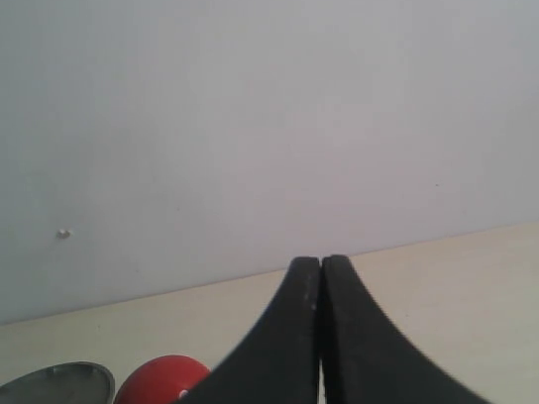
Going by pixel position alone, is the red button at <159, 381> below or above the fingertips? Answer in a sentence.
The red button at <159, 381> appears below the fingertips in the shot.
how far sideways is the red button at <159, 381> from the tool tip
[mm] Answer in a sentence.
The arm's lateral step to align the jaws with the red button at <159, 381> is 129 millimeters left.
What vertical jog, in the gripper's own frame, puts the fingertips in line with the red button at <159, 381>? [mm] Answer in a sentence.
For the arm to point straight at the red button at <159, 381>, its up/down shift in the gripper's frame is 245 millimeters down.
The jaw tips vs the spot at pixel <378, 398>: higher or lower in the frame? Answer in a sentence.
The jaw tips are higher in the frame.
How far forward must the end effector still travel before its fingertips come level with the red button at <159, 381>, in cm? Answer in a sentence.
The approach depth from the fingertips to the red button at <159, 381> is about 22.0 centimeters.
